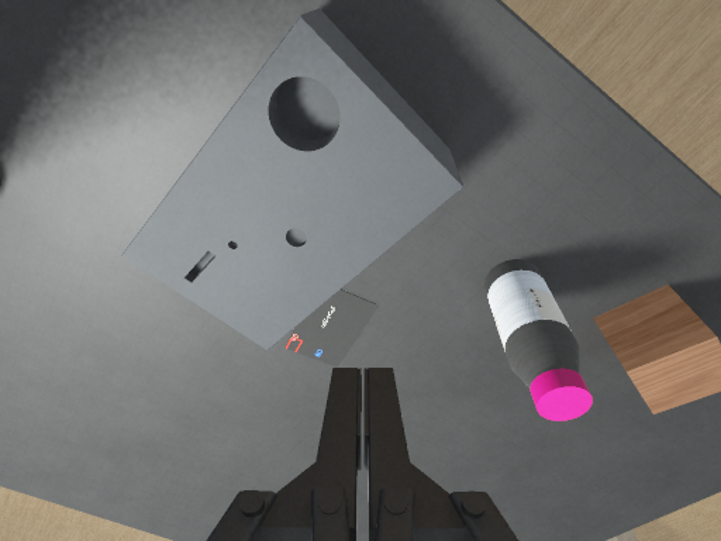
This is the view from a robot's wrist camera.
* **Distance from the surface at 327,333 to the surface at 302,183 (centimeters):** 17.9
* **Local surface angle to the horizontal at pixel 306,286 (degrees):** 0
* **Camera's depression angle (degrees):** 56
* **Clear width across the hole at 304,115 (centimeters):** 3.6
